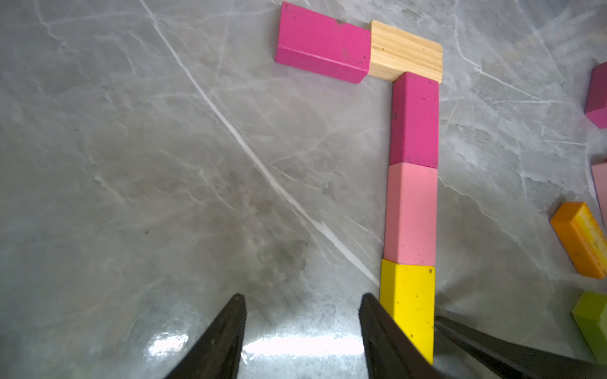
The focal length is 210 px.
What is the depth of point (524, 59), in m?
0.20
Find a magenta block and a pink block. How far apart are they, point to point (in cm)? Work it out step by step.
Magenta block: at (414, 136), depth ≈ 14.2 cm
Pink block: at (325, 46), depth ≈ 13.1 cm
Gap across the image ≈ 7.8 cm
Depth gap = 14.2 - 13.1 = 1.1 cm
Distance = sqrt(gap across the image^2 + depth gap^2) = sqrt(7.8^2 + 1.1^2) = 7.9 cm
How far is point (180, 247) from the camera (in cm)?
11.3
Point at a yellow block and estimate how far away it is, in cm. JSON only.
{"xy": [407, 280], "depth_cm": 13.1}
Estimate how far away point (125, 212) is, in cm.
10.8
